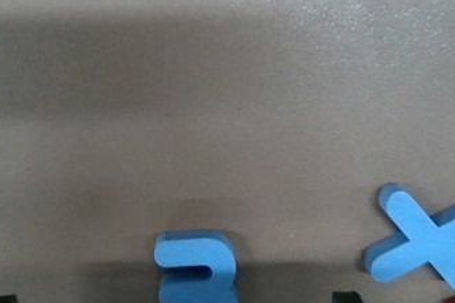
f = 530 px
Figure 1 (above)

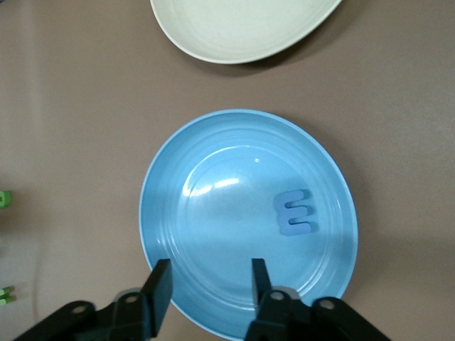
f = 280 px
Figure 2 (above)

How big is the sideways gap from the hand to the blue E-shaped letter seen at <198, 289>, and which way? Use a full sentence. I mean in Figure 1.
Centering the tool tip on the blue E-shaped letter seen at <198, 289> calls for a sideways translation of 7 mm to the right.
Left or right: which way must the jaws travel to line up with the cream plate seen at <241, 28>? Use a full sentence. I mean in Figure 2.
With respect to the fingers, the cream plate seen at <241, 28> is located on the right.
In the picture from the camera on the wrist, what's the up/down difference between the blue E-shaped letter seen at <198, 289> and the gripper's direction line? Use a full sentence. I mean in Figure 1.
Aligning the fingers with the blue E-shaped letter seen at <198, 289>, as seen in the wrist camera, takes a vertical move of 7 mm up.
